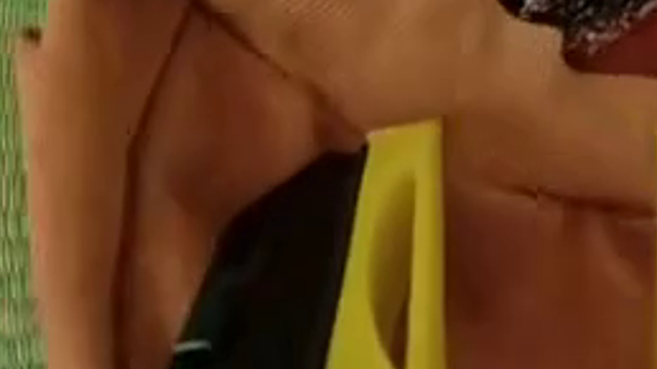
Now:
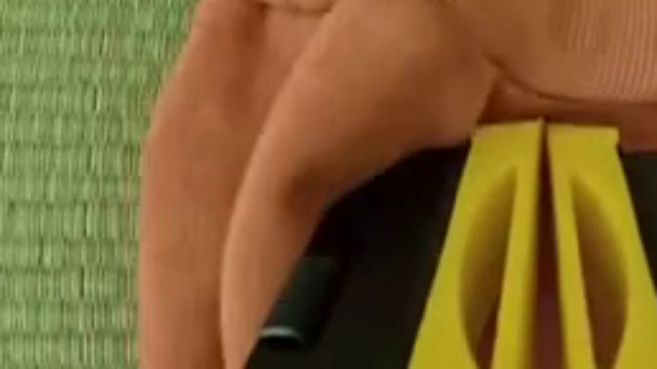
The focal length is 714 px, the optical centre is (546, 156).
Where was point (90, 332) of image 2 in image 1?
out of view
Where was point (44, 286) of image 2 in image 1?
out of view
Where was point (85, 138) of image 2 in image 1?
out of view
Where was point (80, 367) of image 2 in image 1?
out of view
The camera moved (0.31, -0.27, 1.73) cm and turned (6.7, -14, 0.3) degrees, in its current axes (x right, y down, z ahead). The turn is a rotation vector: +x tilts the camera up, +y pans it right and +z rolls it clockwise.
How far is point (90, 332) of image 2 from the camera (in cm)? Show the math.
Same point in image 1: out of view, so can't triangulate
Estimated depth ≈ 16.4 cm
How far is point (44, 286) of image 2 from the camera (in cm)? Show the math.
Same point in image 1: out of view, so can't triangulate
Estimated depth ≈ 16.1 cm
